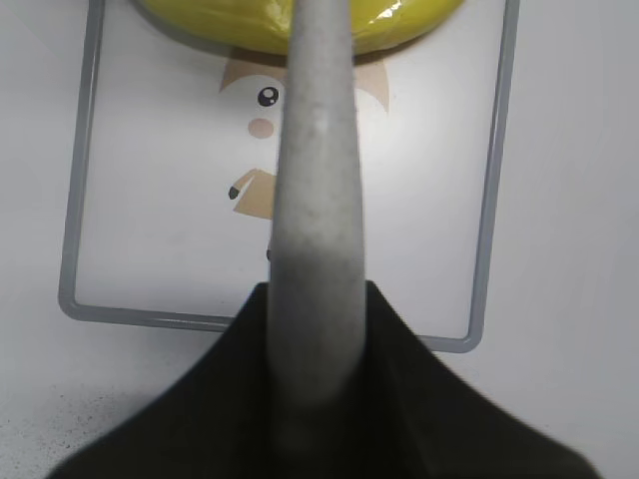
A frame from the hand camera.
depth from camera for the spot at pixel <157, 211>
Report lengths in m.
About 0.254 meters from the camera.
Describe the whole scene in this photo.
A flat white panel with a grey rim and a simple cartoon animal face printed on it lies on a pale surface. A glossy, rounded object rests at its top end. A blurry grey upright shape with a dark base stands in front, hiding the middle of the view.
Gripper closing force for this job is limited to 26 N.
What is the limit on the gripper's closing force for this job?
The closing force is limited to 26 N.
I'd like the distance from the camera to the spot at <319, 201>. Report lengths in m.
0.089 meters, roughly.
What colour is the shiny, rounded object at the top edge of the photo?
The shiny, rounded object is yellow.
